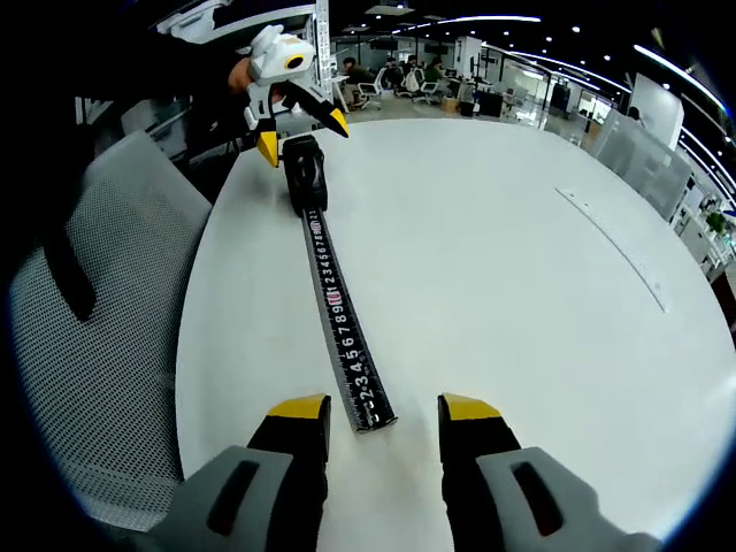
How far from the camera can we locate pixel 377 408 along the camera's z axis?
0.431 ft

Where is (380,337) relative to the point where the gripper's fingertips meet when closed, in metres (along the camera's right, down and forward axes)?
(-0.002, -0.021, 0.054)

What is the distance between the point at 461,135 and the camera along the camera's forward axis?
49.5 cm

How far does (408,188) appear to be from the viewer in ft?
1.026

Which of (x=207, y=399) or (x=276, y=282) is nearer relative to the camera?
(x=207, y=399)

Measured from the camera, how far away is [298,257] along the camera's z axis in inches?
9.27

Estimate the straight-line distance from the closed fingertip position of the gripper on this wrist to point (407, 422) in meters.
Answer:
0.036

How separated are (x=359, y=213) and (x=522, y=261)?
0.191 meters

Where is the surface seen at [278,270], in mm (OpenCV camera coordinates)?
(-96, -11, 225)

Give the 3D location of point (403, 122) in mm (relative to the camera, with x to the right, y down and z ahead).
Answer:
(72, -437, 561)

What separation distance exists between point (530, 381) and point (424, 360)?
3.41 inches

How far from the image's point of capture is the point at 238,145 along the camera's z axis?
815mm

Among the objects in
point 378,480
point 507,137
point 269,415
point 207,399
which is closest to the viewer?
point 269,415

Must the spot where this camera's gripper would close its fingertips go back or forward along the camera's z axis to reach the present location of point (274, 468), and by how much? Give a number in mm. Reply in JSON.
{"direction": "back", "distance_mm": 74}

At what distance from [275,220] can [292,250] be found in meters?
0.070

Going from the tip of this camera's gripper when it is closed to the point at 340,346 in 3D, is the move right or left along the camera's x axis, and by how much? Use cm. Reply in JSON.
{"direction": "left", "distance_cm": 2.8}

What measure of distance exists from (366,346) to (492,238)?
0.184 m

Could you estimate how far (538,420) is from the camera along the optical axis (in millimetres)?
127

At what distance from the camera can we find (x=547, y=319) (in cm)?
17.9

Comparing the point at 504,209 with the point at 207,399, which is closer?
the point at 207,399

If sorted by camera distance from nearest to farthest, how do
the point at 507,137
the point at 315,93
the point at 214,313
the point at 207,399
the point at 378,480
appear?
the point at 378,480, the point at 207,399, the point at 214,313, the point at 315,93, the point at 507,137

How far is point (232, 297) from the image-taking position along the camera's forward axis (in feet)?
0.675

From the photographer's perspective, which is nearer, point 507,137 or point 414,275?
point 414,275

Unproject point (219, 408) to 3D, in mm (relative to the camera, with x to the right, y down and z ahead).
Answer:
(-120, 96, 139)

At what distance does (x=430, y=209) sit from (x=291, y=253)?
0.168 m

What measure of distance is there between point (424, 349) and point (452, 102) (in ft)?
15.421

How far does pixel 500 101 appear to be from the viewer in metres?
3.243
